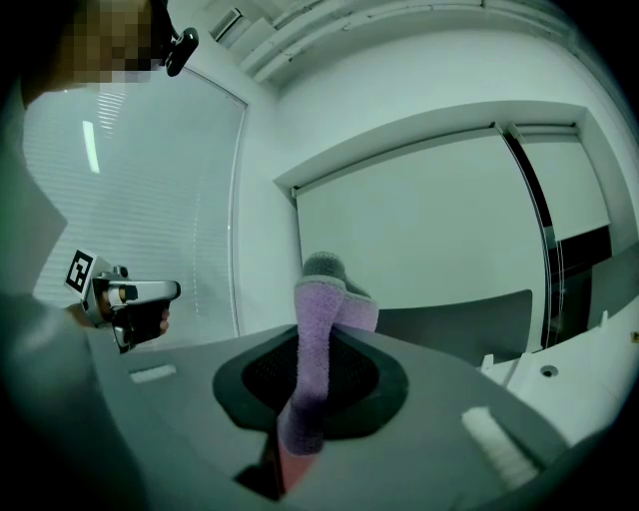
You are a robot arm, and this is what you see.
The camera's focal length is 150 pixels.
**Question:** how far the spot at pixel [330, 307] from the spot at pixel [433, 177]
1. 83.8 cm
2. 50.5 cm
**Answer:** 1.

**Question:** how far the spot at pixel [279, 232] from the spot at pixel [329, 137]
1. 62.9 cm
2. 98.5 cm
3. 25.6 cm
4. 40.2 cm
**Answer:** 1.

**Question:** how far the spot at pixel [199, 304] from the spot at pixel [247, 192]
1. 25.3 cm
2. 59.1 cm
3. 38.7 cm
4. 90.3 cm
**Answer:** 2.

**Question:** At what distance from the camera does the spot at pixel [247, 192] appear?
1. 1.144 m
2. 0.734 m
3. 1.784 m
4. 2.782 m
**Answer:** 2.

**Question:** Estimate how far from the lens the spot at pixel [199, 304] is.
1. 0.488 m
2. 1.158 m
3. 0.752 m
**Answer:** 1.

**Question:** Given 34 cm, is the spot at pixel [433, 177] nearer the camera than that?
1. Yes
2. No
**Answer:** 2.

